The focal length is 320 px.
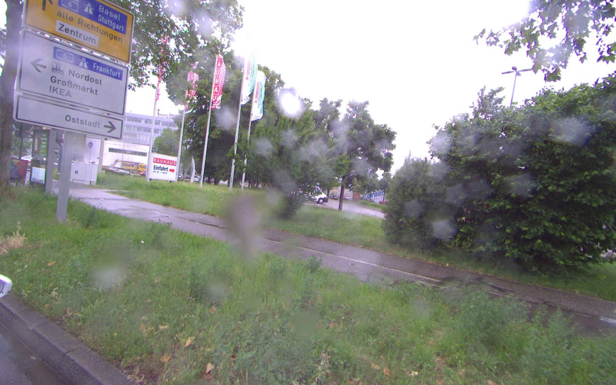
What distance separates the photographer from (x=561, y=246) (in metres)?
7.62

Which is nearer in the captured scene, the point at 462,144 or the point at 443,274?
the point at 443,274

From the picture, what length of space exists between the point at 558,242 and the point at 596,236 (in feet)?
2.41

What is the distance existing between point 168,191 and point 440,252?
14644 millimetres

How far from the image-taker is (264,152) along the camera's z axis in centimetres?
1153

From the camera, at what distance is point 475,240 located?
9.13 meters

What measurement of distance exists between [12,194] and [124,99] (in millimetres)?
4666

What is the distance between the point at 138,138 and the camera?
7.64 metres

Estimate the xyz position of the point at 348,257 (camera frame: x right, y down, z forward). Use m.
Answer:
(0.97, 1.35, 7.93)

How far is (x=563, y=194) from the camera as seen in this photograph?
23.4 ft

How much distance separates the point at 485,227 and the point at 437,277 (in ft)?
10.8

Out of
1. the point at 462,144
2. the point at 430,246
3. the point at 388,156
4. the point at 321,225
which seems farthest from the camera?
the point at 388,156

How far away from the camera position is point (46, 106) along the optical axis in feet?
21.1

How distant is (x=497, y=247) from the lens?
8.13m

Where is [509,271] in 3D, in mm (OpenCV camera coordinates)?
(5089, 1738, 8066)

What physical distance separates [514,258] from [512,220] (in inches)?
40.5

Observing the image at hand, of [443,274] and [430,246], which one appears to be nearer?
[443,274]

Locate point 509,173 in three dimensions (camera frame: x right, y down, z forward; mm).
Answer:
(5891, -793, 9339)

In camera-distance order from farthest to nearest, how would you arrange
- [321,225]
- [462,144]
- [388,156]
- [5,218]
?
1. [388,156]
2. [321,225]
3. [462,144]
4. [5,218]

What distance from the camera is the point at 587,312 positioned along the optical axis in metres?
5.61

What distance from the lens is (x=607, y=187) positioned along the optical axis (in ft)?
22.7

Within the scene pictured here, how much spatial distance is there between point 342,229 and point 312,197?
311 centimetres
